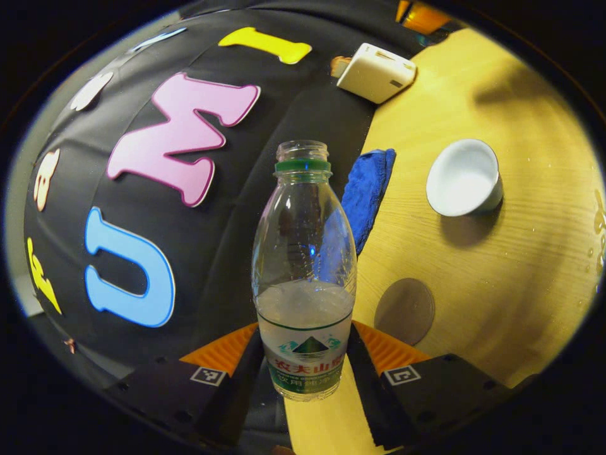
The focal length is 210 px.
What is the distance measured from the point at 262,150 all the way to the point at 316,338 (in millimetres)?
417

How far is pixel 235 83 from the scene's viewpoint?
1.141 feet

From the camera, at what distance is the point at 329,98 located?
430 millimetres

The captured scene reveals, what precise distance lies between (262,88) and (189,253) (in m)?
0.467

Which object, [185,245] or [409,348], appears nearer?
[409,348]

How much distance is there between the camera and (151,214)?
0.344 meters

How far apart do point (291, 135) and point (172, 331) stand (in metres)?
0.648

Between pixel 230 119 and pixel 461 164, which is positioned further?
pixel 230 119

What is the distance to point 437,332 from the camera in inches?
6.05

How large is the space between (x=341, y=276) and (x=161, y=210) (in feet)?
1.356

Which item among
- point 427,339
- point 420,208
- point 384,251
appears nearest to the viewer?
point 427,339

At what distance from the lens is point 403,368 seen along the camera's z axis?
0.064 metres

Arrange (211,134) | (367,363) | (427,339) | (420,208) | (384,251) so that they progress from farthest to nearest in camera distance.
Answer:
1. (211,134)
2. (384,251)
3. (420,208)
4. (427,339)
5. (367,363)

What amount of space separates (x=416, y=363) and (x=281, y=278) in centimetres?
8.7

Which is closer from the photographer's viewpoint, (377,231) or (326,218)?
(326,218)

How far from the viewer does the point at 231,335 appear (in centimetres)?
11.2

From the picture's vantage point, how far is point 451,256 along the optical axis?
0.182m

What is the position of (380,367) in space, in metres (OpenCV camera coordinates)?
(0.040, 0.080, 0.073)

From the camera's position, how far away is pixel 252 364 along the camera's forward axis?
88 mm

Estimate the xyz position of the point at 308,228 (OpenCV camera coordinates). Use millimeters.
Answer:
(2, 0, 92)

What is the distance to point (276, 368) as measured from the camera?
10.4 centimetres

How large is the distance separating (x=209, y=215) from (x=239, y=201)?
7.1 cm

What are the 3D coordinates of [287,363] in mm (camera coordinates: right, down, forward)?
(-9, 95, 98)
